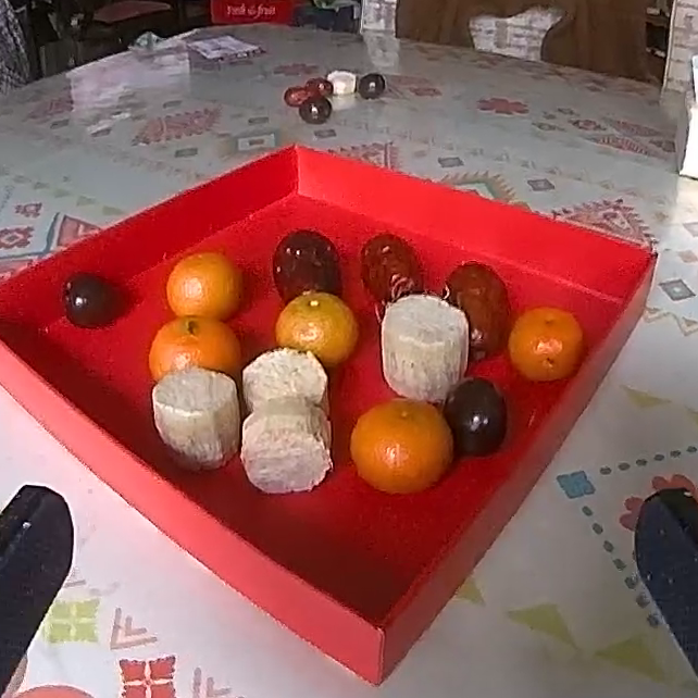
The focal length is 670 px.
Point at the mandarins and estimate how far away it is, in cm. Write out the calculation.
Location: (400, 445)
Opposite edges: (349, 446), (452, 446)
Size in pixels = 452 - 349 = 103 px
Physical size ≈ 3.3 cm
Distance = focal length × physical size / size in pixels = 670 × 3.3 / 103 = 21.5 cm
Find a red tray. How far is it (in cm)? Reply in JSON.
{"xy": [412, 606], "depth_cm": 15.5}
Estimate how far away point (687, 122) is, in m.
0.456
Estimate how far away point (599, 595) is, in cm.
18.7
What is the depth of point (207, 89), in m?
0.658
